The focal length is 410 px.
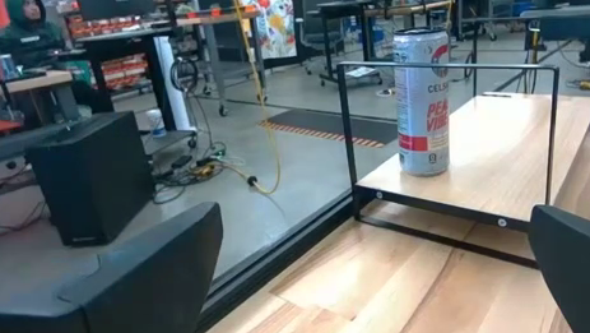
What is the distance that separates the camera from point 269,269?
414 mm

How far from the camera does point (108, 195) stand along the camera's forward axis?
2.332 m

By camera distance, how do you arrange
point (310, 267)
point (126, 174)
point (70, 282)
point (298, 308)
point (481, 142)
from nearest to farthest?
point (70, 282) < point (298, 308) < point (310, 267) < point (481, 142) < point (126, 174)

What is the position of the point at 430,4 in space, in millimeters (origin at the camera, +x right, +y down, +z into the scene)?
(1575, -1891, 4596)

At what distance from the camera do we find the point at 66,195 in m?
2.223

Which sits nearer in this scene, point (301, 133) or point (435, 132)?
point (435, 132)

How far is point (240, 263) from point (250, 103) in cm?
466.7

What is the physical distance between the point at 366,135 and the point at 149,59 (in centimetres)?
187.6

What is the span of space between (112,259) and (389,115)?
144.22 inches

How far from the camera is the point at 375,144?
318.7 cm

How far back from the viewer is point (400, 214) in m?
0.472

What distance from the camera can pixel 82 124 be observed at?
2.442 metres

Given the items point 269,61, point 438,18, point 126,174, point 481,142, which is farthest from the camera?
point 269,61

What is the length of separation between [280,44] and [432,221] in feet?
18.389

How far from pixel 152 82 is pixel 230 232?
186.5 cm

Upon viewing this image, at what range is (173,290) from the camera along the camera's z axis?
85 millimetres

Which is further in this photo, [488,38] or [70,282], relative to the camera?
[488,38]

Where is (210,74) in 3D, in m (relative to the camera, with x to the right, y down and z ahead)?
(-1.018, -1.132, 5.166)

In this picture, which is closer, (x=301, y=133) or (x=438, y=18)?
(x=301, y=133)

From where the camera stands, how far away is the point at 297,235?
45.0 centimetres

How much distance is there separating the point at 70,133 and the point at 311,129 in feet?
6.371

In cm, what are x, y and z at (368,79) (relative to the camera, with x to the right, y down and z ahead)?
(88.6, -103.5, 482.8)

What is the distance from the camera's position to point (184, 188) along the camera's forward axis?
9.634ft
